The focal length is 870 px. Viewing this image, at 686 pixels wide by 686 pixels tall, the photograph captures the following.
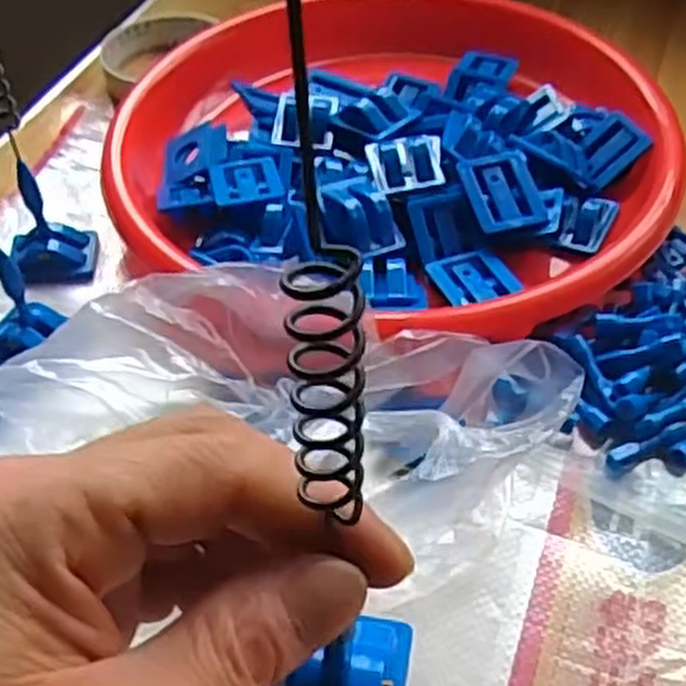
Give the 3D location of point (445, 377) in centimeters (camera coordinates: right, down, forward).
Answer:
(4.1, 1.4, 34.9)

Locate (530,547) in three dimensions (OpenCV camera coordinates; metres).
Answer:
(0.073, 0.080, 0.336)

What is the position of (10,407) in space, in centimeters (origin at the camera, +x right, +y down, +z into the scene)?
(-12.9, 2.5, 33.6)

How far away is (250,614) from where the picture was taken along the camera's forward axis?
16.1cm

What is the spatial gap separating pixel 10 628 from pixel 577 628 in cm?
22.9

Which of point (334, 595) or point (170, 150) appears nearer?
point (334, 595)

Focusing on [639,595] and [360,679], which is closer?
[360,679]

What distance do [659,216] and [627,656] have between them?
0.708 ft

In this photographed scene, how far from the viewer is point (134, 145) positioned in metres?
0.489

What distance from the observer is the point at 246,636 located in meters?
0.158

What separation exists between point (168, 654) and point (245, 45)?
478 millimetres

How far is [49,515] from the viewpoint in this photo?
146mm

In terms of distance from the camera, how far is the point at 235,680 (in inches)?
6.07

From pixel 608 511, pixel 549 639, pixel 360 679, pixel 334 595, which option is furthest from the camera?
pixel 608 511

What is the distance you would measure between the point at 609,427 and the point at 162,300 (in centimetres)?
19.1

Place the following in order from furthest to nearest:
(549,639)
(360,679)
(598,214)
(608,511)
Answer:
(598,214) → (608,511) → (549,639) → (360,679)

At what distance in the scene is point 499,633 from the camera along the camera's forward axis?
312mm

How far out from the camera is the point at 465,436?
0.291 m

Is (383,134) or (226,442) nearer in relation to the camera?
(226,442)

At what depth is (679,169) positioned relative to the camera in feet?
1.460

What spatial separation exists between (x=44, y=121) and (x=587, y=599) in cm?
45.5

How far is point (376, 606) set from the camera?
0.316m

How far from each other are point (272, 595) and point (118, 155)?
364 mm
